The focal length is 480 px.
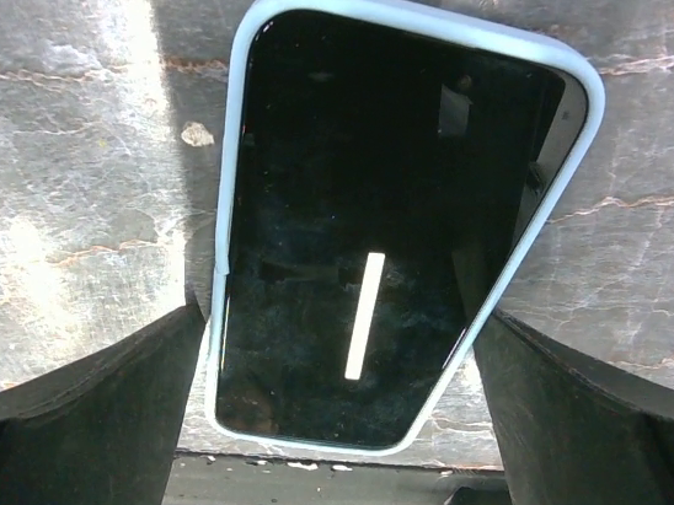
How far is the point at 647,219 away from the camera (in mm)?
127

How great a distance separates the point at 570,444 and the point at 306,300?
0.241 feet

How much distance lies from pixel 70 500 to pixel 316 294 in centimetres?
7.3

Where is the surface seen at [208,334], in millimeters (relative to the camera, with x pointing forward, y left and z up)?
(158, 42, -27)

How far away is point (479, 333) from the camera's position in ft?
0.457

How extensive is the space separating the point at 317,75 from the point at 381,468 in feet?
0.590

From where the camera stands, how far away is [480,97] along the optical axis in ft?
0.324

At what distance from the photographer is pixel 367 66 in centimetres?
9.5

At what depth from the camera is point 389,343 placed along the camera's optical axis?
145 millimetres

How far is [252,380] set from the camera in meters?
0.156

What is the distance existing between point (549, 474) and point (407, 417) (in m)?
0.077

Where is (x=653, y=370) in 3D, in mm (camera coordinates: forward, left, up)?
(169, -113, -42)

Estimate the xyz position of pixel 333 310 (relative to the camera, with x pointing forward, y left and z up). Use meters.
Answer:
(0.137, 0.001, -0.016)

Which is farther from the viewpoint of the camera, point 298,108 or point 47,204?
point 47,204

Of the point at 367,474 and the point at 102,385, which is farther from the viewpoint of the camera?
the point at 367,474

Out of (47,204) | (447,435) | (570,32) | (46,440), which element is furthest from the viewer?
(447,435)

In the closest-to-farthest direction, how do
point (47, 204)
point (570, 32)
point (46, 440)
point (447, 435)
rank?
point (46, 440) → point (570, 32) → point (47, 204) → point (447, 435)

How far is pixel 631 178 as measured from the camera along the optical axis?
0.118 m

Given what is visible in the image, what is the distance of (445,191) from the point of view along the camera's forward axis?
0.370 feet

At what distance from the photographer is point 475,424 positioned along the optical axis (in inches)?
7.58

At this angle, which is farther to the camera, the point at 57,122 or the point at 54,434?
the point at 57,122

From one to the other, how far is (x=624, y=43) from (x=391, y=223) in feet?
0.204
